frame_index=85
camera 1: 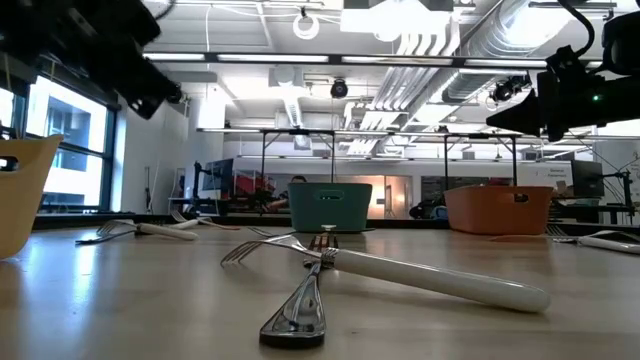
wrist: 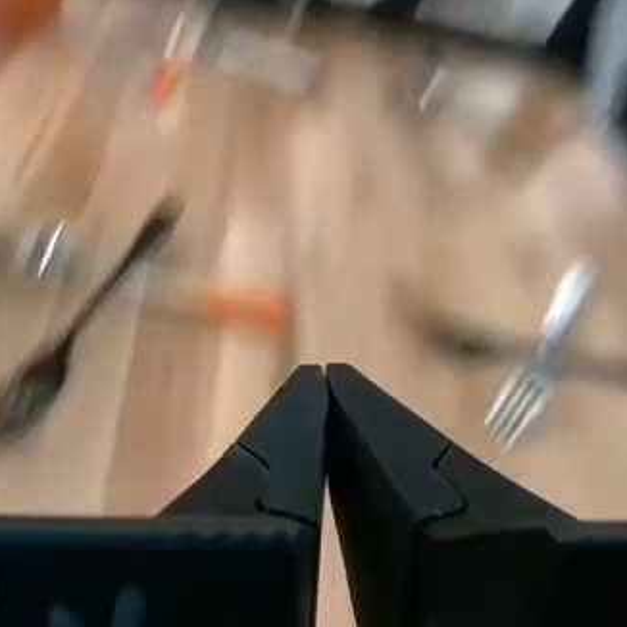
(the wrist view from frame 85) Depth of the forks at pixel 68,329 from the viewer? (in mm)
311

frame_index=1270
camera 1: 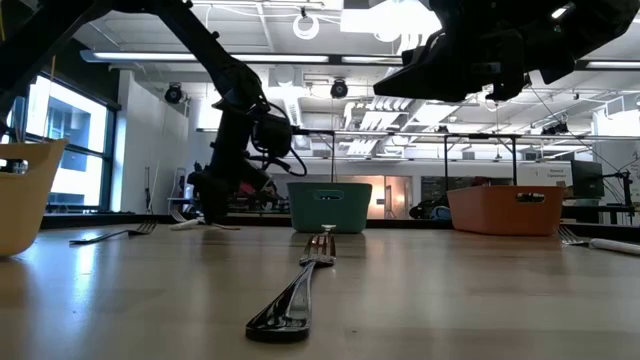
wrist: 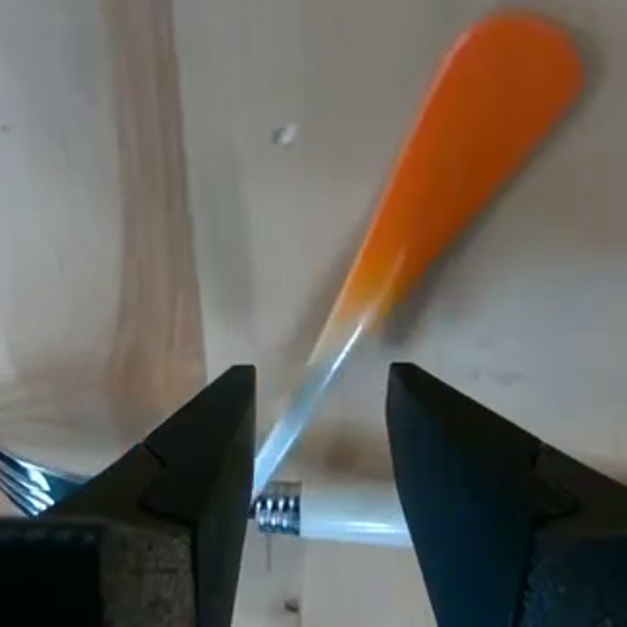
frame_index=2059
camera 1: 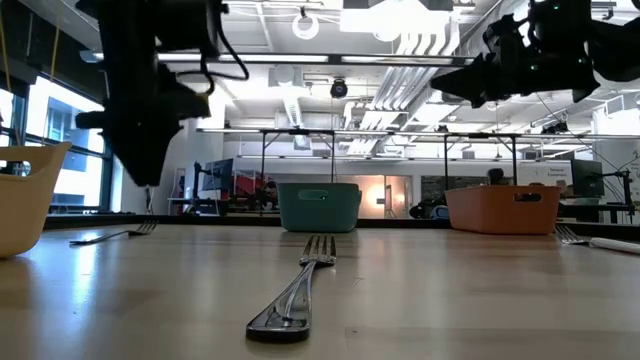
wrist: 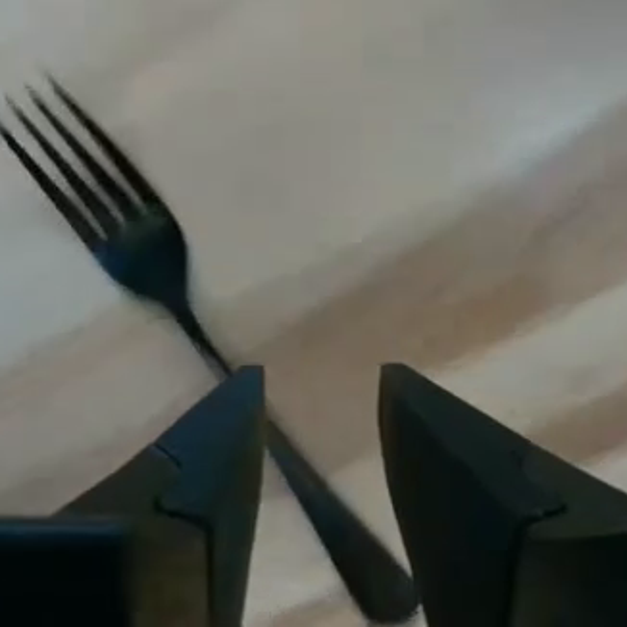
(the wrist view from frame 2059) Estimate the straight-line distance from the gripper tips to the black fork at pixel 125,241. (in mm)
83

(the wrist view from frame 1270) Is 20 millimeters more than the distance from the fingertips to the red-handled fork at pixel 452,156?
No

